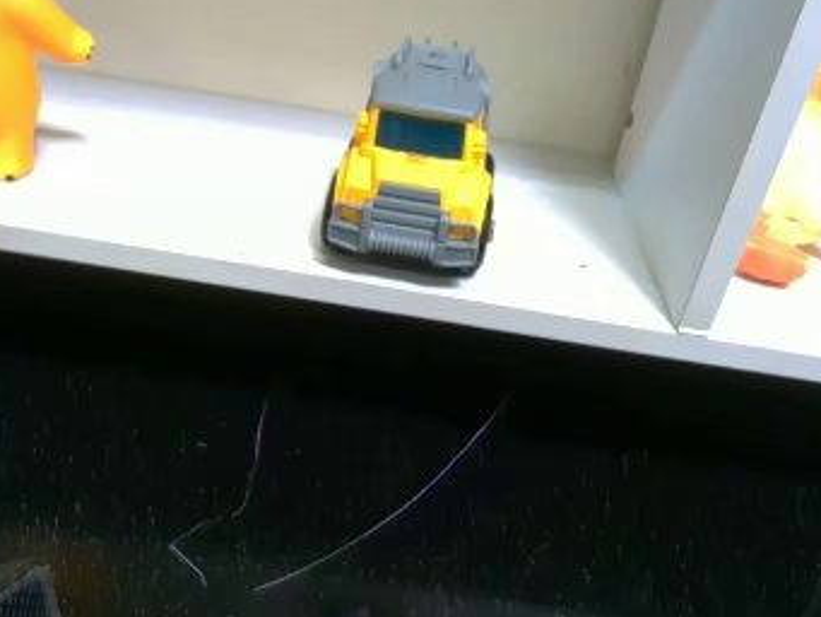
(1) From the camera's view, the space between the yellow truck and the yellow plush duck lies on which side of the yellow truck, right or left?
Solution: Right.
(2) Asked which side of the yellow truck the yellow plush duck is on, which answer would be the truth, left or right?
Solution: Right.
